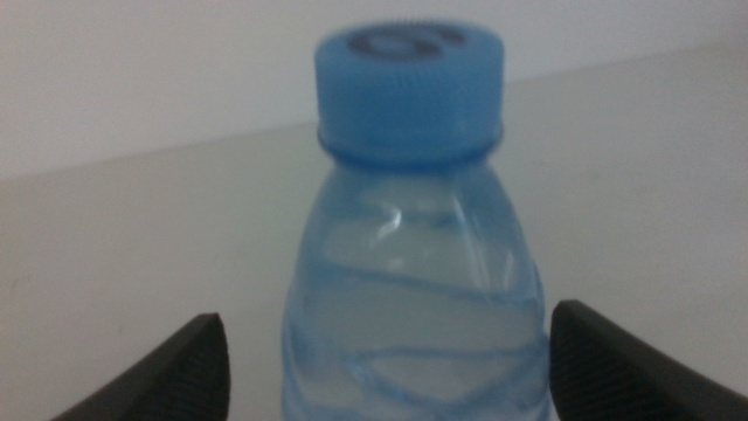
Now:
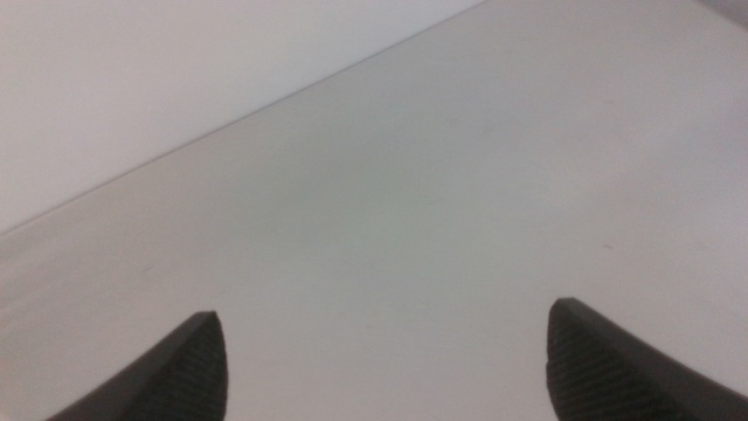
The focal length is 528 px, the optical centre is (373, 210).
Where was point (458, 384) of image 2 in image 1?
out of view
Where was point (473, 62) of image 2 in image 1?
[529, 109]
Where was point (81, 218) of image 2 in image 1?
out of view
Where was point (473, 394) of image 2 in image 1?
out of view
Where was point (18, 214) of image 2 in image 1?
out of view
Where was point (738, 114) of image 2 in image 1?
out of view
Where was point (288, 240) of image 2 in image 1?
[218, 245]
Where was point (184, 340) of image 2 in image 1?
on the gripper
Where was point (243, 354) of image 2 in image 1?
[54, 393]
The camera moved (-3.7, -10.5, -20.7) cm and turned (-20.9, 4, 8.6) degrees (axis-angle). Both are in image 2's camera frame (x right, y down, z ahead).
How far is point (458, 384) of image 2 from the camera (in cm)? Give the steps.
Same point in image 1: out of view, so can't triangulate
Depth ≈ 41.1 cm
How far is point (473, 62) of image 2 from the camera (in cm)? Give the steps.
Same point in image 1: (529, 109)
Lens distortion: small
Without the rotation = (529, 109) rotated by (20.9, -4, -8.6) degrees = (476, -136)
Shift in y = -136 - 62 = -198 px
Pixels from centre = -136 - 210 = -346 px
Depth = (focal length * move down - pixels from centre * move ahead) / shift = (528 * (-10.5) - (-346) * (-20.7)) / (-198) = (-5544 - 7162.2) / (-198) = -12706.2 / (-198) = 64.2 cm
